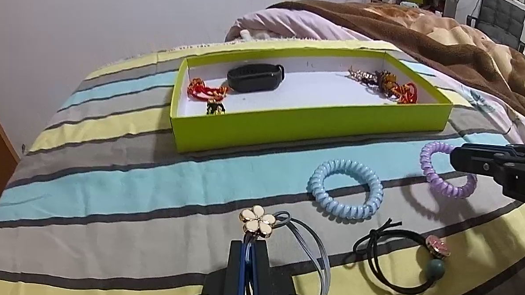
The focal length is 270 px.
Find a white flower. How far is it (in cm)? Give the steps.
Position in the image: (259, 222)
Endpoints: (239, 214), (272, 225)
Span in the image = √((272 - 239)² + (225 - 214)²) = 35 px
Actual span ≈ 1.7 cm
Depth = focal length × actual span / span in the image = 270 × 1.7 / 35 = 13.1 cm
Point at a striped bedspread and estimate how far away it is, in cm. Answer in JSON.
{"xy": [106, 224], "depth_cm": 17.2}
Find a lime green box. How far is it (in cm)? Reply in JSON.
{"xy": [303, 98], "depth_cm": 28.2}
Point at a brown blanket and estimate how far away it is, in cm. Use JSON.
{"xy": [453, 48], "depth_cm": 52.3}
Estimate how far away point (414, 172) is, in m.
0.20
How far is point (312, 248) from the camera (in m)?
0.16
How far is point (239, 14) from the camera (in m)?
1.32
